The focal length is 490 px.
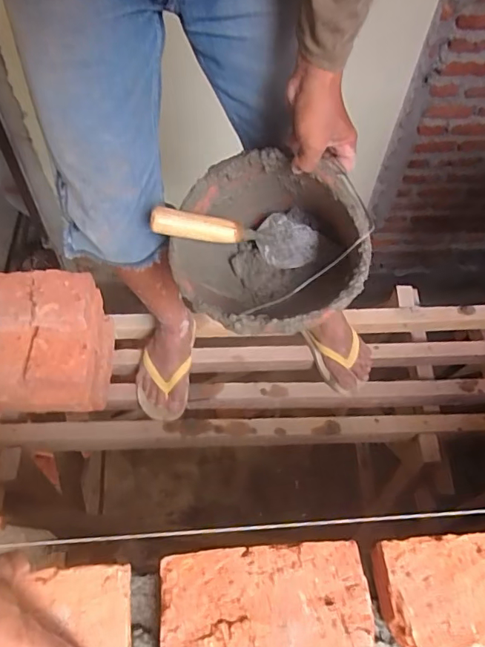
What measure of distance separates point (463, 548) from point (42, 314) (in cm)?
70.6

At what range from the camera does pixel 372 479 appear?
5.366 feet

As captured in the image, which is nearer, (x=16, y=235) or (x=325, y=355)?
(x=325, y=355)

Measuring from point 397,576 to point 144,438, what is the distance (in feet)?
1.896

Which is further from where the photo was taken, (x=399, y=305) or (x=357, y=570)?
(x=399, y=305)

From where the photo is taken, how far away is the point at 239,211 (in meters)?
0.721

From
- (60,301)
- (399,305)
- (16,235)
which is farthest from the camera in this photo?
(16,235)

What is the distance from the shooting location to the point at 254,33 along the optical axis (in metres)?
0.568

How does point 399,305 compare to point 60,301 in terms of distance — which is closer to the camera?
point 60,301

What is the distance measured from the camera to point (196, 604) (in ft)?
1.501

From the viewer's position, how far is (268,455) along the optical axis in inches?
81.52

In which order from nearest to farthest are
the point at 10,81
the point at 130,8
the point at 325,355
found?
the point at 130,8, the point at 325,355, the point at 10,81

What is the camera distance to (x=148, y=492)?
1.962 meters

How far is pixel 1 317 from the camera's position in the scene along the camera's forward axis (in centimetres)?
84.2

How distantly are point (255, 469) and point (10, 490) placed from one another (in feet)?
4.153

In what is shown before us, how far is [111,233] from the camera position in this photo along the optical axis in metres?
0.676

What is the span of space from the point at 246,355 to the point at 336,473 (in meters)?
1.145

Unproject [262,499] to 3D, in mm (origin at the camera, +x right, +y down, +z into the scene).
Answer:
(79, 705, 1980)

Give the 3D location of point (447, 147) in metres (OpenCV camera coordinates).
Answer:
(0.791, -0.679, 1.907)

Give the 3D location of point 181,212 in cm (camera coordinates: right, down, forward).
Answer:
(-7.9, -14.4, 64.2)

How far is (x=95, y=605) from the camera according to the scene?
445 millimetres

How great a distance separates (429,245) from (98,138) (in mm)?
2026

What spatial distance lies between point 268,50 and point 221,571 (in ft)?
1.874
